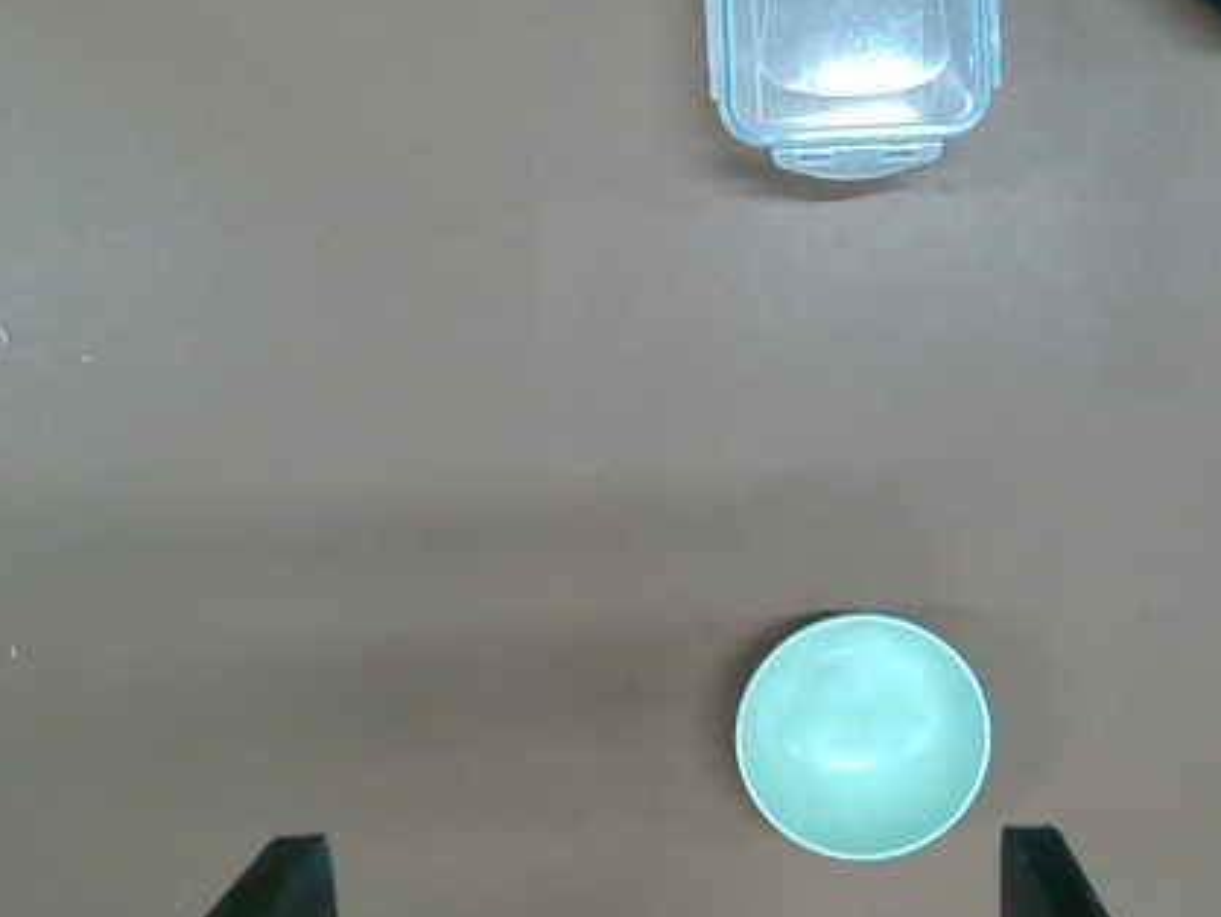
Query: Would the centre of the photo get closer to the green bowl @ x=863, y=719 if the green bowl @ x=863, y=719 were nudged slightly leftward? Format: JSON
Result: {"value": "yes"}
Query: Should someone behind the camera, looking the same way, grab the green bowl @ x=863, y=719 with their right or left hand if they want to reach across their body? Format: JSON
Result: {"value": "left"}
